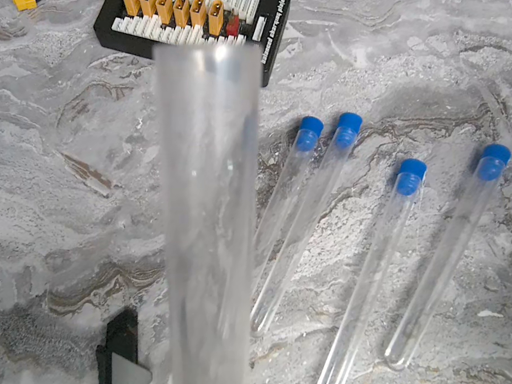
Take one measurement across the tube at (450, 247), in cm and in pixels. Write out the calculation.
Actual span ≈ 15.8 cm
Endpoints: (391, 367), (502, 145)
Apparent span = √((502 − 391)² + (367 − 145)²) = 248 px
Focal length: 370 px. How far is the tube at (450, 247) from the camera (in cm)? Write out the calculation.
Depth = focal length × actual span ÷ apparent span = 370 × 15.8 ÷ 248 = 23.6 cm
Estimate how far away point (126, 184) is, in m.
0.27
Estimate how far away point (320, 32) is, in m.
0.30
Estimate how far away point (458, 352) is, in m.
0.23
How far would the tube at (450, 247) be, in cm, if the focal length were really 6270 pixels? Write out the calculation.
Depth = focal length × actual span ÷ apparent span = 6270 × 15.8 ÷ 248 = 399.5 cm
